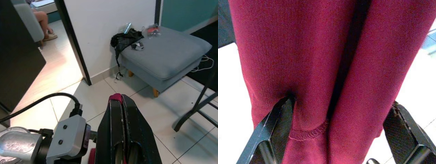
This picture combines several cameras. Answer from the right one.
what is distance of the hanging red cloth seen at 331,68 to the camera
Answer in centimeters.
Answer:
8.4 centimeters.
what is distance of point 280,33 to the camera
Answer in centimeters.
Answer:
7.0 centimeters.
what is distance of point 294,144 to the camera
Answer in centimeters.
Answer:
12.2 centimeters.
